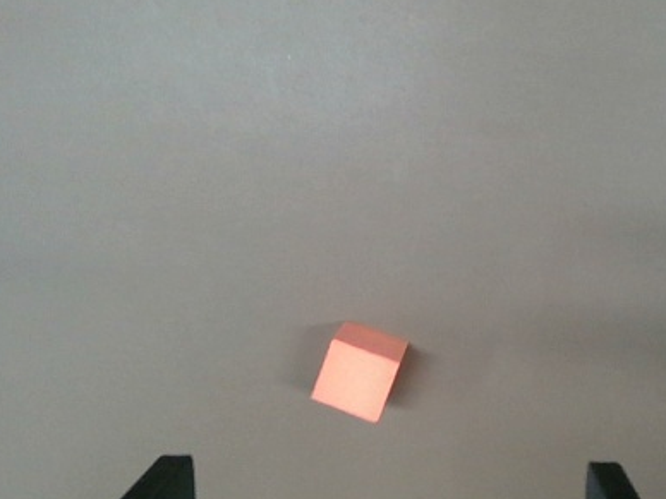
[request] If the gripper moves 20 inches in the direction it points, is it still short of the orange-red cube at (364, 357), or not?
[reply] nope
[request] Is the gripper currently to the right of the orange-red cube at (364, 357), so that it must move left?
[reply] yep
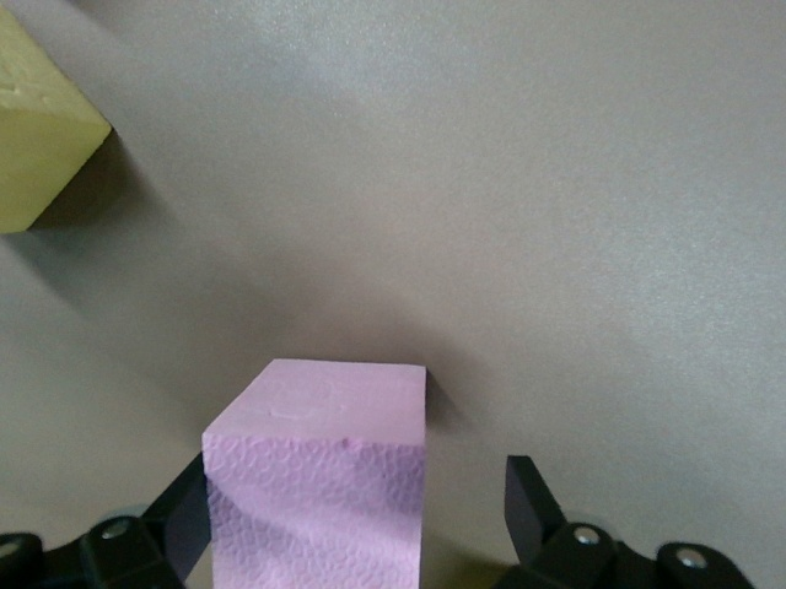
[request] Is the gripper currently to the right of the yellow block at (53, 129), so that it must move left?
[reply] yep
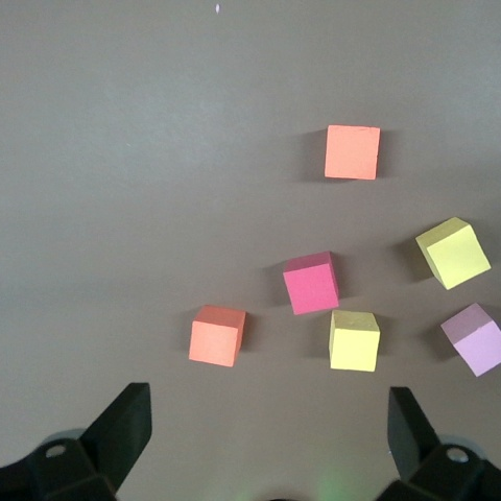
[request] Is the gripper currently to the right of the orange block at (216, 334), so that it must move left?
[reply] yep
